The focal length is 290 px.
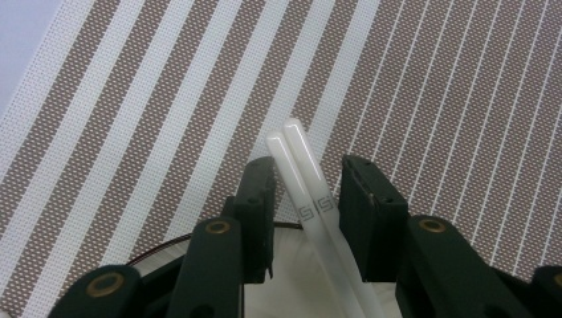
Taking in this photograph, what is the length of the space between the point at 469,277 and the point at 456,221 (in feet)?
0.361

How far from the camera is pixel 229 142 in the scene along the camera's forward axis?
143 millimetres

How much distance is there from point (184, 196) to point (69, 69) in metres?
0.085

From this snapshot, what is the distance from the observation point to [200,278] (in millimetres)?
54

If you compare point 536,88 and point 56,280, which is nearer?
point 56,280

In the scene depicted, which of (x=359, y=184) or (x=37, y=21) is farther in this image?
(x=37, y=21)

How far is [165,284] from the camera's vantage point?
0.064m

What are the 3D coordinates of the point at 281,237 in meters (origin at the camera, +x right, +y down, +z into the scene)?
(0.000, 0.031, 0.115)

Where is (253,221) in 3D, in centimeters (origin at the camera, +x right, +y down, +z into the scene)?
(-0.7, 1.6, 7.4)

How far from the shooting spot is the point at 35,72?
140mm

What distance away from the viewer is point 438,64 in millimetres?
154

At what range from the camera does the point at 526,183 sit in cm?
15.2

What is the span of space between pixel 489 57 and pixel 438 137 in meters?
0.055

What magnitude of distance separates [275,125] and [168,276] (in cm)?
9.4

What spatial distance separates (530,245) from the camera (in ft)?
0.490

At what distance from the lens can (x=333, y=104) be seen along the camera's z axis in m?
0.148

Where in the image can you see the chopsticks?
(304,183)

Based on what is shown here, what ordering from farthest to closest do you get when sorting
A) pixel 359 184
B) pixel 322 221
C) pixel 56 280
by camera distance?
pixel 56 280 → pixel 322 221 → pixel 359 184
